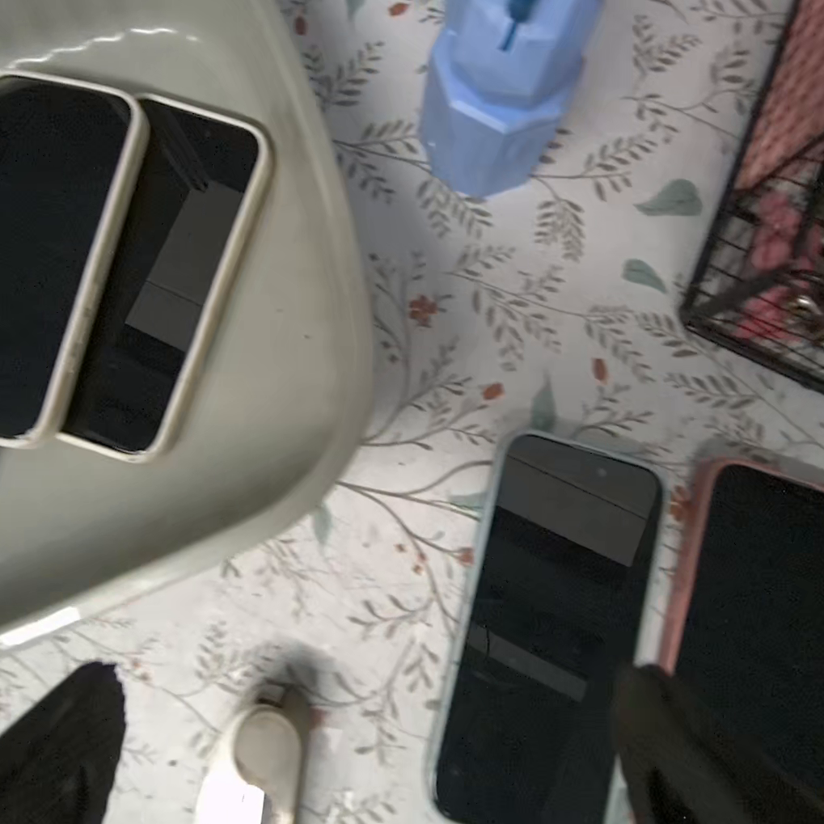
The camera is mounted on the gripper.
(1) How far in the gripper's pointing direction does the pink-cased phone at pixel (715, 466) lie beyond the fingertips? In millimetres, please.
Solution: 137 mm
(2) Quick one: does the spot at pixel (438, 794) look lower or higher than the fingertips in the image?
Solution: lower
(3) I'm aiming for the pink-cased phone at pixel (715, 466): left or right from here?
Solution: right
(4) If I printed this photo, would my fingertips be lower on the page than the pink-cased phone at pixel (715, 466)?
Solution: yes
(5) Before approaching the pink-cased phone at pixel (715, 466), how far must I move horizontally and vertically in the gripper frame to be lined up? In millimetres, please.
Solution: 145 mm right, then 48 mm down
